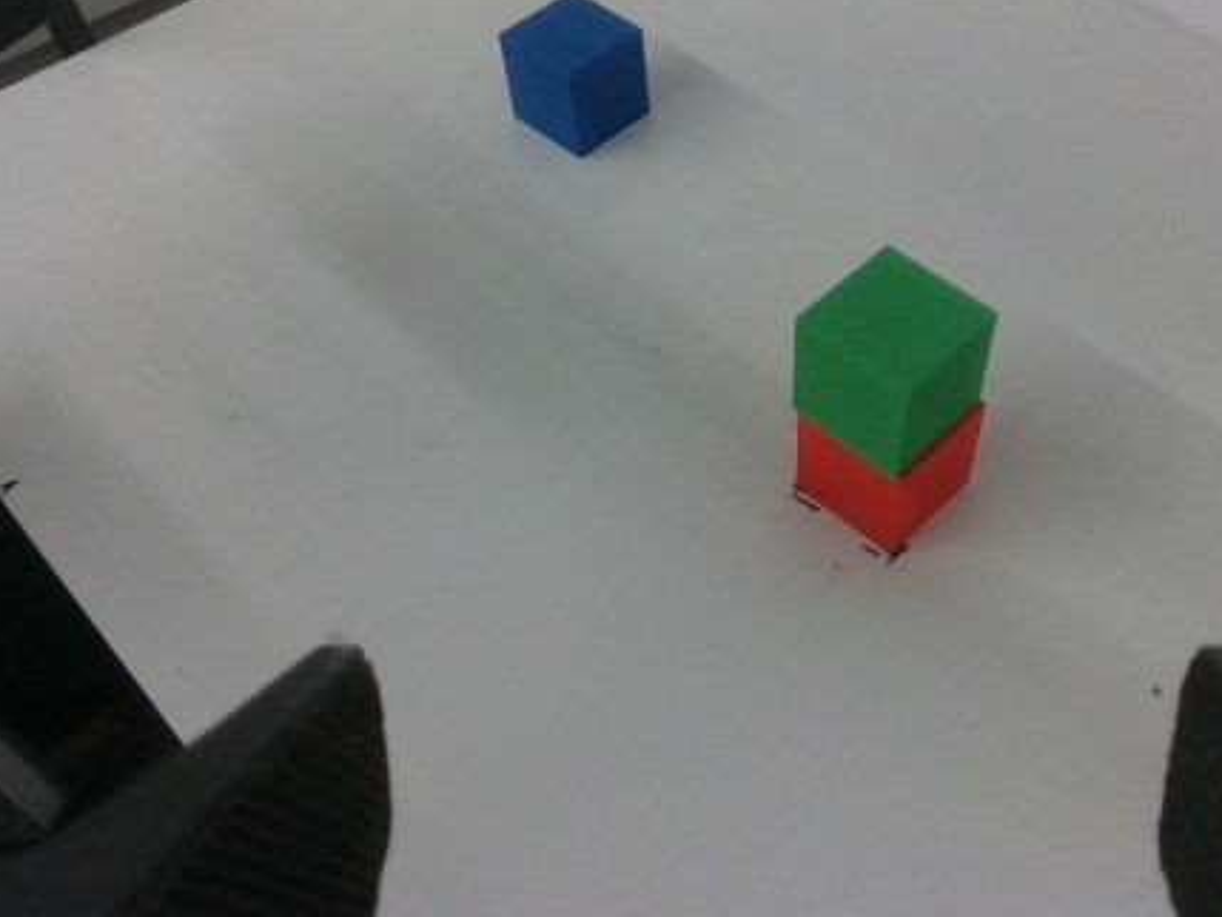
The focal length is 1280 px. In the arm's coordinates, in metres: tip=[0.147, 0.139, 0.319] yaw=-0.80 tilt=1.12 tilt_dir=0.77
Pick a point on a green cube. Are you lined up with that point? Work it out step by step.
Green cube: at (893, 343)
Spot straight below the gripper: below the picture
Gap right in the picture ≈ 0.055 m
Gap up in the picture ≈ 0.256 m
Picture right, in the arm's axes = (cos(yaw), sin(yaw)) = (cos(-0.80), sin(-0.80)) = (0.697, -0.717)
Picture up, in the arm's axes = (-sin(yaw), cos(yaw)) = (0.717, 0.697)
Move = gap right * picture right + gap up * picture up = 0.055 * (0.697, -0.717) + 0.256 * (0.717, 0.697) = (0.222, 0.139) m
New position = tip + move = (0.147, 0.139) + (0.222, 0.139) = (0.369, 0.278) m
Distance to move = sqrt(0.222^2 + 0.139^2) = 0.262 m
Lined up (within 0.02 m)? 0.262 >= 0.02, so no
